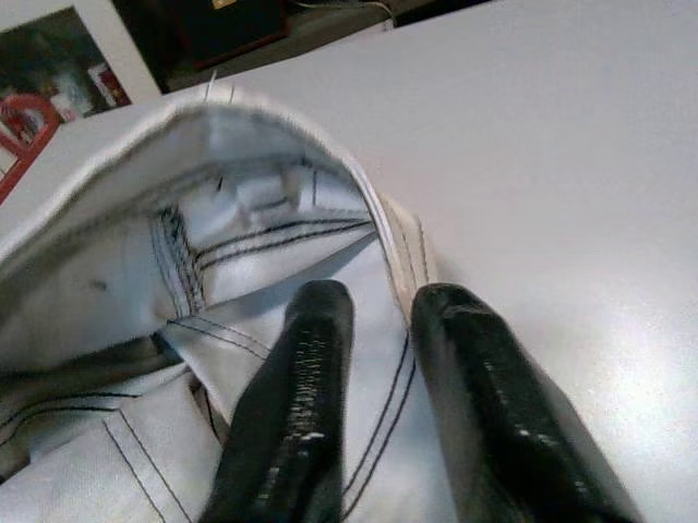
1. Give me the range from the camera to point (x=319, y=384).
The camera is separated from point (x=319, y=384) by 6.3 centimetres.
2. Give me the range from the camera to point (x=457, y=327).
The camera is separated from point (x=457, y=327) by 7.6 centimetres.
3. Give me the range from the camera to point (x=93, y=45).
The camera is separated from point (x=93, y=45) by 87.9 centimetres.
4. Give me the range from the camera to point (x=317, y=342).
The camera is separated from point (x=317, y=342) by 7.1 centimetres.
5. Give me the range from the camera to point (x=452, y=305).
The camera is separated from point (x=452, y=305) by 8.4 centimetres.
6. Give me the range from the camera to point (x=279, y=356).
The camera is separated from point (x=279, y=356) by 6.8 centimetres.
